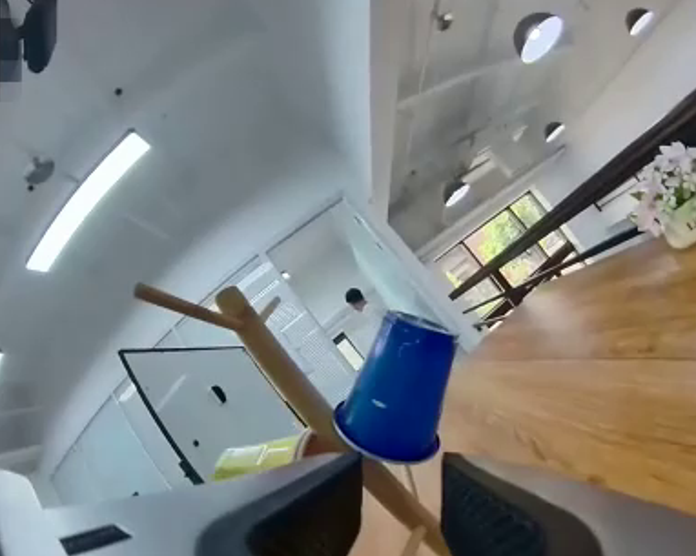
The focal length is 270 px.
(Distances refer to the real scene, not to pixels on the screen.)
From pixel <241, 422> to pixel <414, 152> it is 489 cm.
Pixel <332, 124> sits 240 cm from the camera.
Relative to the camera, pixel <226, 106> sits at a depth of 248 cm.
From the lens, pixel <414, 152> is about 478 cm away.
From the look of it, pixel <208, 194> is 285 cm from the camera.
The distance from the camera to pixel <241, 422> is 146 cm.
